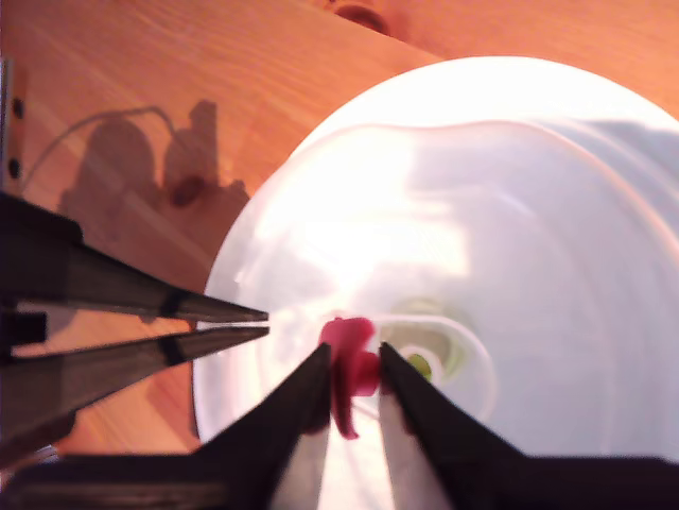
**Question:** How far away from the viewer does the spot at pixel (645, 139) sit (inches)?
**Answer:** About 5.9 in.

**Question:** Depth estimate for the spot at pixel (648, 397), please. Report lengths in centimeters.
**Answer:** Approximately 15.3 cm.

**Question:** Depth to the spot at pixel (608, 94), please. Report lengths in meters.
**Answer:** Somewhere near 0.155 m.

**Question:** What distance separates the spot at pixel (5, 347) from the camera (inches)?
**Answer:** Roughly 5.7 in.

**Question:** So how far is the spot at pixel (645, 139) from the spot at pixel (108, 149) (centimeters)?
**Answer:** I get 30.4 cm.

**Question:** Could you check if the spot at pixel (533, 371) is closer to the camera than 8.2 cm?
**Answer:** No.

